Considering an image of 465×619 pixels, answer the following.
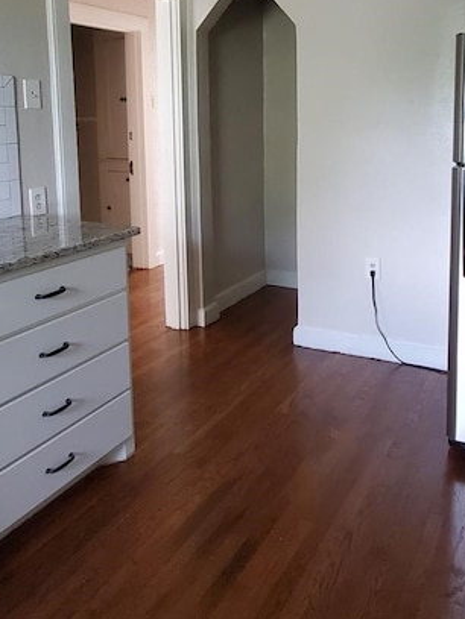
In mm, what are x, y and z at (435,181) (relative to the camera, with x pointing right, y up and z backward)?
(1019, 641, -2651)

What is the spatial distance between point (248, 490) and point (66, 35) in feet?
6.57

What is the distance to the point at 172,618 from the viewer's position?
1763 millimetres

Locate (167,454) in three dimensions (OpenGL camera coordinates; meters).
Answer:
(-0.23, -0.53, -2.46)

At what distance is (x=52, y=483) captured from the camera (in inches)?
82.6

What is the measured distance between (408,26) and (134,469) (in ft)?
7.57

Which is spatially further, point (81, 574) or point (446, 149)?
point (446, 149)

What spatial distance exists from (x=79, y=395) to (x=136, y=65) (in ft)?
10.8

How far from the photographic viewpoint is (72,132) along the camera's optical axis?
99.8 inches

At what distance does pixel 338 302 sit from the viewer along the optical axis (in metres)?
3.17

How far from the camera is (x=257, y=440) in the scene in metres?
2.49

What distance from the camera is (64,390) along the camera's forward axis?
206 centimetres

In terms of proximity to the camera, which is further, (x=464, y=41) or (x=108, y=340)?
(x=108, y=340)

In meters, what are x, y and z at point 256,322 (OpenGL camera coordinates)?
(0.17, -0.05, -3.76)

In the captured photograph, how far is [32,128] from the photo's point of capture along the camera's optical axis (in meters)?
2.38

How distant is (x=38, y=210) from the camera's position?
8.17 ft

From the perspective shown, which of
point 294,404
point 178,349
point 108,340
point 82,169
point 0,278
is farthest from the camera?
point 82,169

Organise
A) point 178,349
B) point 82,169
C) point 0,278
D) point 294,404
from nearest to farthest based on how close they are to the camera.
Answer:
point 0,278 → point 294,404 → point 178,349 → point 82,169

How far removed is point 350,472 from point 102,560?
874 millimetres

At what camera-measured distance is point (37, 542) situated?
6.85 ft

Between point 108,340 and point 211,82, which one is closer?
point 108,340

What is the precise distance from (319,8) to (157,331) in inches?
85.0

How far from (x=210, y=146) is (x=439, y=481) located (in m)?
2.31
